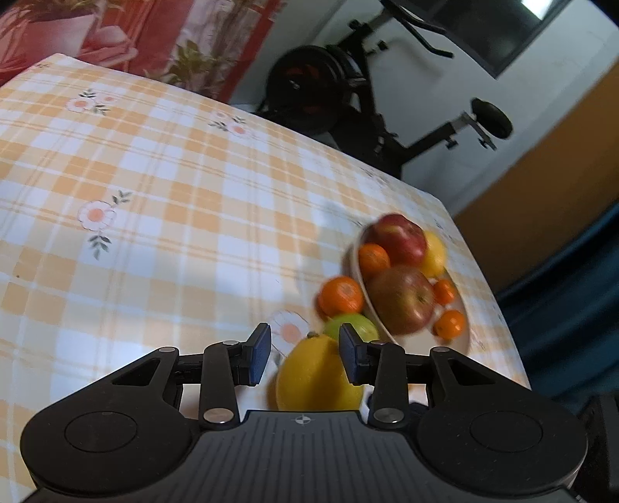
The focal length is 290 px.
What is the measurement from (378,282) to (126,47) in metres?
0.64

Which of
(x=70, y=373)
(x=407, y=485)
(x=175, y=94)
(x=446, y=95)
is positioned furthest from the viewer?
(x=446, y=95)

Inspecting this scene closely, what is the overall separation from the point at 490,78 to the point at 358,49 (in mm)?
648

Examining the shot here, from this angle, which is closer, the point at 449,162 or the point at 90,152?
the point at 90,152

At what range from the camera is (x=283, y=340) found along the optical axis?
210 mm

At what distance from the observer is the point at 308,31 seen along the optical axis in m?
1.19

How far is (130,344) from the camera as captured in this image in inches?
5.82

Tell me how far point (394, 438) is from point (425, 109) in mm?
1505

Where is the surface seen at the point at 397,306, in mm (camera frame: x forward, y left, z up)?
(226, -77, -36)

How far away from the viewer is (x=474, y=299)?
0.45 meters

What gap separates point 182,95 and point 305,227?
26.0 cm

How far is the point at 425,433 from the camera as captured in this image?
5.3 cm

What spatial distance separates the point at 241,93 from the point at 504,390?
1621 mm

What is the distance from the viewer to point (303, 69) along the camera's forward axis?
1142 mm

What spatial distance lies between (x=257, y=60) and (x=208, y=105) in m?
1.18

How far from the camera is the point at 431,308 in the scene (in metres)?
0.24

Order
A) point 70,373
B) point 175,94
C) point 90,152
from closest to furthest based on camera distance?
point 70,373 → point 90,152 → point 175,94

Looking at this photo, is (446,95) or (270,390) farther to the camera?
(446,95)

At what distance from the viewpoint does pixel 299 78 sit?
3.850 feet

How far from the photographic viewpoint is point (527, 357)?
1.834 ft

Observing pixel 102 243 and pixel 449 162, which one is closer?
pixel 102 243

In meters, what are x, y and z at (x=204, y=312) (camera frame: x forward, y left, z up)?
(0.189, 0.068, -0.034)

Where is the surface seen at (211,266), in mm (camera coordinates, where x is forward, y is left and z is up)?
(213, 70, -2)
